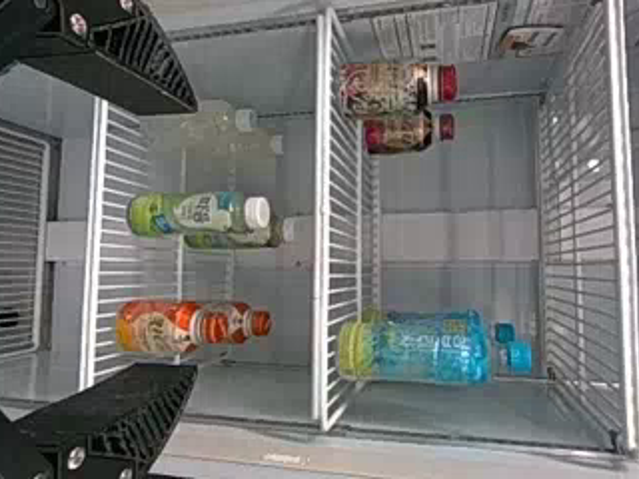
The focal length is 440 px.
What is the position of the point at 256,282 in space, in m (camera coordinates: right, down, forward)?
(-0.117, 0.081, 0.835)

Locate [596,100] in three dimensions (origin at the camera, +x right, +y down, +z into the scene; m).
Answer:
(0.315, -0.158, 0.466)

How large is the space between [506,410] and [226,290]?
0.529 m

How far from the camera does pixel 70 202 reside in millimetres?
1013

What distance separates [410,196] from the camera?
0.769 meters

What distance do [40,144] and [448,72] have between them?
0.913 meters

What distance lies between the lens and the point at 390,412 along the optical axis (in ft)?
1.736

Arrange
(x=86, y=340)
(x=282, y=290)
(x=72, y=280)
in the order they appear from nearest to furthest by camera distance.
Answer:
(x=86, y=340)
(x=282, y=290)
(x=72, y=280)

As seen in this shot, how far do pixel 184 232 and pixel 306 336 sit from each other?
0.330 m

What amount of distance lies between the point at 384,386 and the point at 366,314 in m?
0.130

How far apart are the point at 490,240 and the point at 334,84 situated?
391 mm

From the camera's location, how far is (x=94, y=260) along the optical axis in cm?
52.4

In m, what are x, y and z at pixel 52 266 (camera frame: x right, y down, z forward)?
(-0.590, 0.060, 1.009)

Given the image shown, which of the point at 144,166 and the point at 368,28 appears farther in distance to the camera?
the point at 144,166

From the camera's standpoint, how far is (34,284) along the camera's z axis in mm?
980

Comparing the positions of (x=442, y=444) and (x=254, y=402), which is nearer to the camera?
(x=442, y=444)

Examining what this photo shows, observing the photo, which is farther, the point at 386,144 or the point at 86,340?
the point at 386,144

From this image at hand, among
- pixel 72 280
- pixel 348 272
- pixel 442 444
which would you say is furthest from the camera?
pixel 72 280

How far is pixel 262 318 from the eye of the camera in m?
0.663

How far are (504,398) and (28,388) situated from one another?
2.306ft

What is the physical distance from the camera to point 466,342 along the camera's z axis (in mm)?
441

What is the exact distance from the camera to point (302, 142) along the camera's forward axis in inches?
32.05

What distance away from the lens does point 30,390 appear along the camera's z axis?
0.677m
